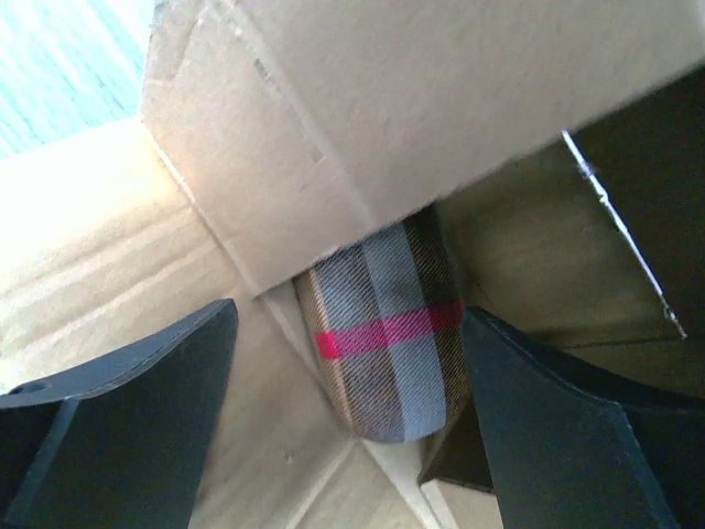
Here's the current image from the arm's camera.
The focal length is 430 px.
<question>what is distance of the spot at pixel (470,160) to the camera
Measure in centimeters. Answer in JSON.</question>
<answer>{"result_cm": 7.4}</answer>
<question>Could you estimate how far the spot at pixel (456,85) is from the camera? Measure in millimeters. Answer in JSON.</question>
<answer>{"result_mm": 69}</answer>
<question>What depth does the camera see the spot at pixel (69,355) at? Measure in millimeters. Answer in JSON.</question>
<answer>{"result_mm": 130}</answer>
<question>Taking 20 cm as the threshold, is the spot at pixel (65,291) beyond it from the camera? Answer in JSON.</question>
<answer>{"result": false}</answer>
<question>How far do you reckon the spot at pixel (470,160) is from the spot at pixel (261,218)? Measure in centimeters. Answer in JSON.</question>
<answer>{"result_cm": 7.8}</answer>
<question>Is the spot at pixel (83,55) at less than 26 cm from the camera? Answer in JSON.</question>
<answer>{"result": true}</answer>
